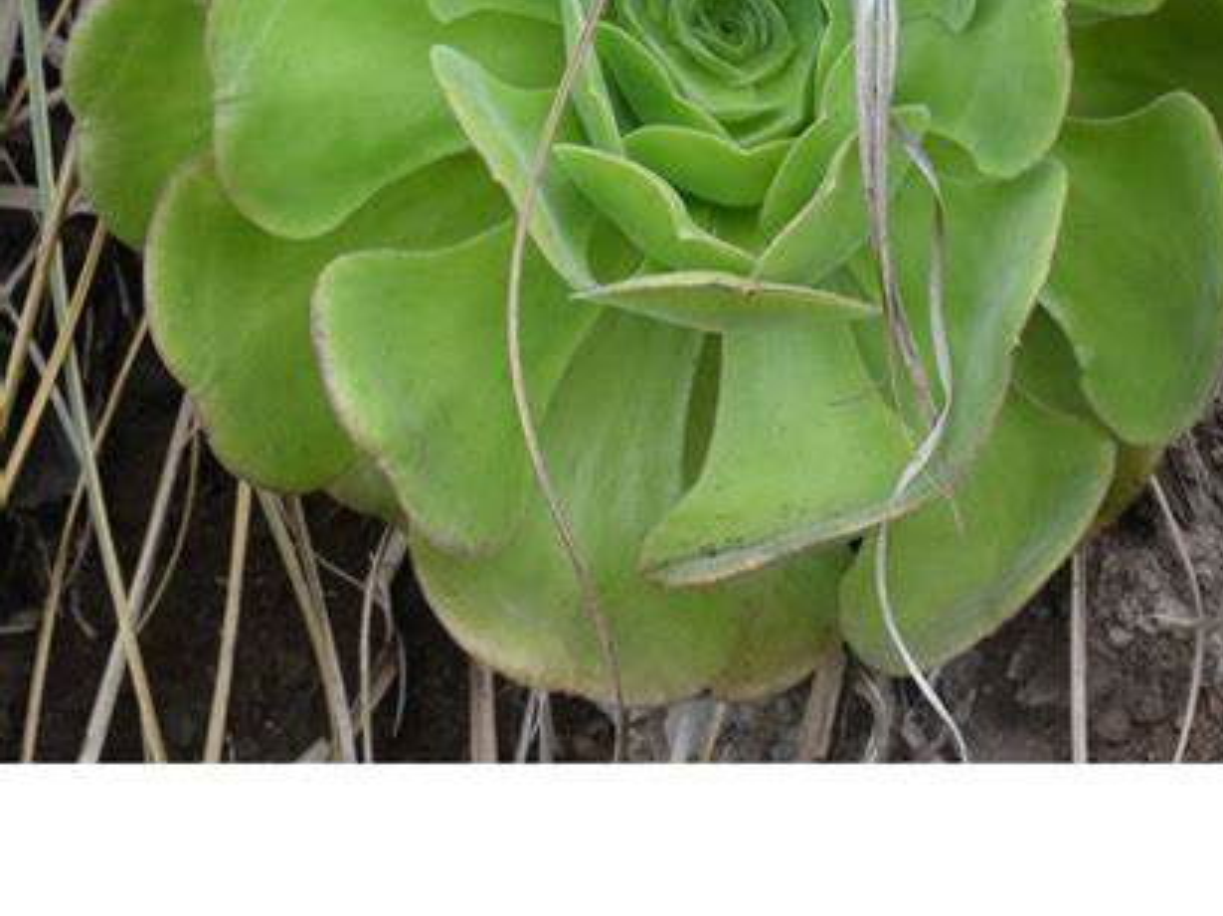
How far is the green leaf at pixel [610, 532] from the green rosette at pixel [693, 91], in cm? 11.0 cm
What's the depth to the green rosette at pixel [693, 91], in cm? 75.8 cm
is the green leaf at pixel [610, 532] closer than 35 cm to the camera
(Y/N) N
